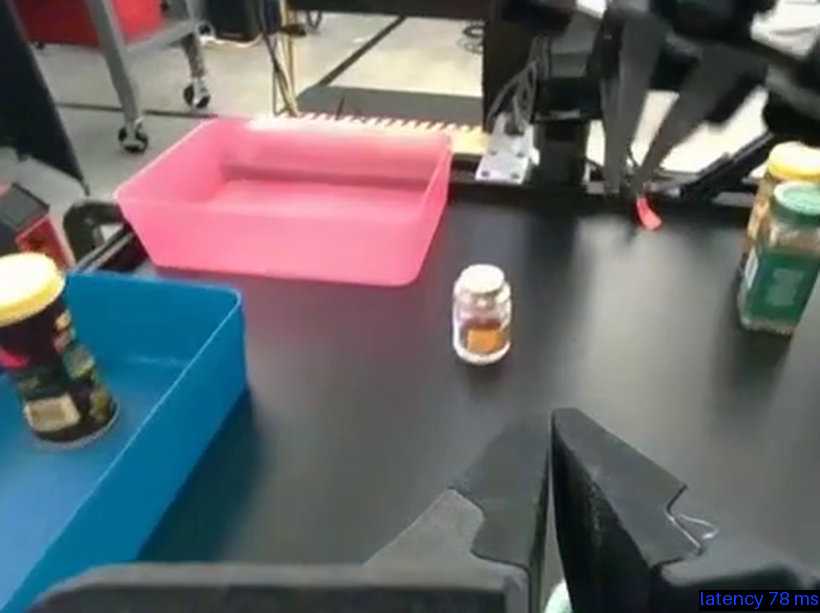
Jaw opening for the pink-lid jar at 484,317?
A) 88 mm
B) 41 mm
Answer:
B)
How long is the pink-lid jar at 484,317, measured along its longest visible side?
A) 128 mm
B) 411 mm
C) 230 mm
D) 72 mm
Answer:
D)
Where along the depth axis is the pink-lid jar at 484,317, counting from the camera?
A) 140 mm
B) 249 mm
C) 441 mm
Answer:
C)
